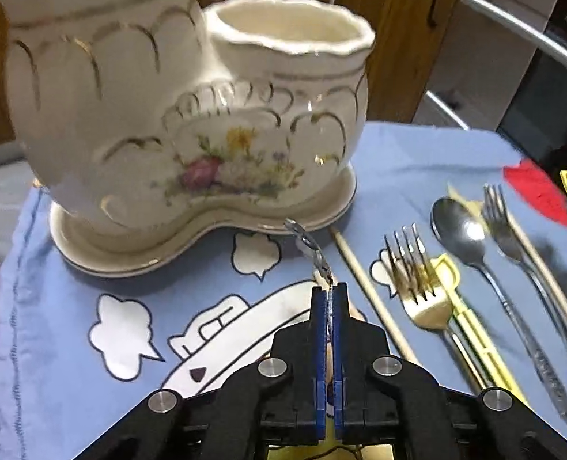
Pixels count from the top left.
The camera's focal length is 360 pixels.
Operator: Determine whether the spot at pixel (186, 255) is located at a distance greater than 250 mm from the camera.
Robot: No.
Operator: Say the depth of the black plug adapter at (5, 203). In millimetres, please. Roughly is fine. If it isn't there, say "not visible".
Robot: not visible
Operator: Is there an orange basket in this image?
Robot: No.
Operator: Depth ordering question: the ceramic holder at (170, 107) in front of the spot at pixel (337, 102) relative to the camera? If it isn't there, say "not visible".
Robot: Yes.
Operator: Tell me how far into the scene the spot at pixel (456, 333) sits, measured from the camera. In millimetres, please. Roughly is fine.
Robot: 172 mm.
